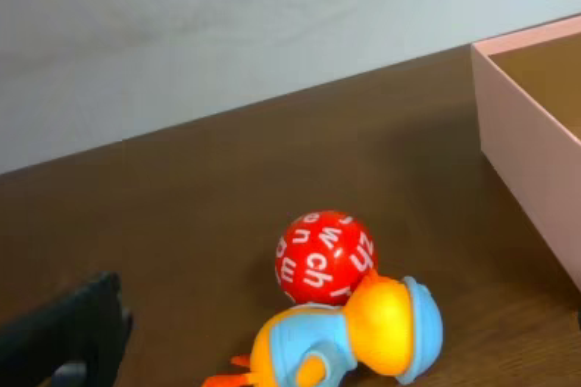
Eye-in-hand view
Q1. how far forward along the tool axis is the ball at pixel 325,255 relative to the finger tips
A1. Along where the gripper points, the separation between its tips and the ball at pixel 325,255 is 15.3 cm.

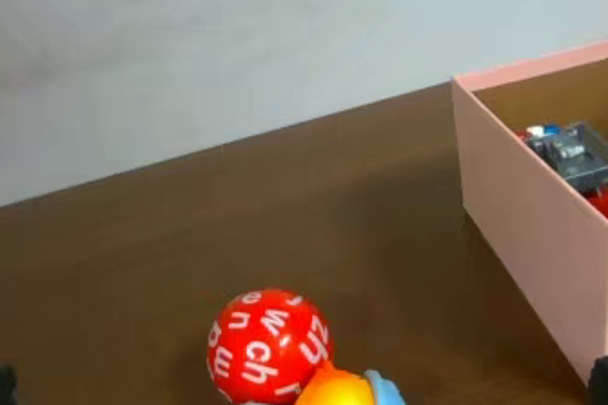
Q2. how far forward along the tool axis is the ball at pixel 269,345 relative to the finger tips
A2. Along where the gripper points, the separation between its tips and the ball at pixel 269,345 is 15.2 cm.

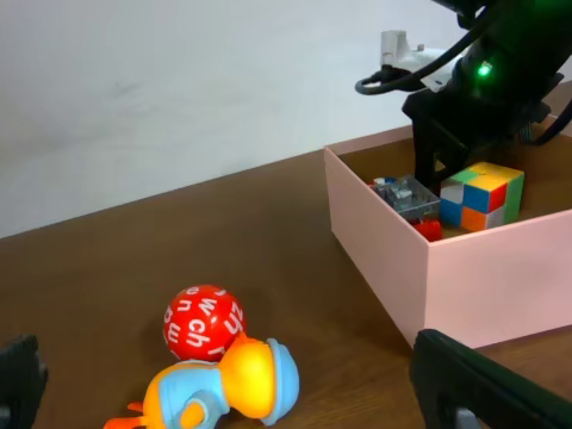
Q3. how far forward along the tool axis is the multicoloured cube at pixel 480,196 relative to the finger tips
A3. Along where the gripper points, the separation between its tips and the multicoloured cube at pixel 480,196 is 23.8 cm.

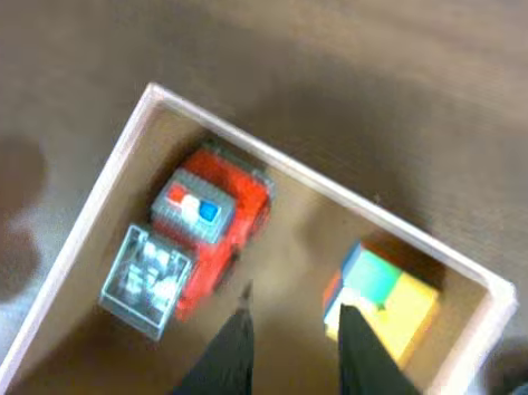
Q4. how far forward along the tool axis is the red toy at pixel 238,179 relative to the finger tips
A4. Along where the gripper points, the separation between its tips and the red toy at pixel 238,179 is 13.4 cm.

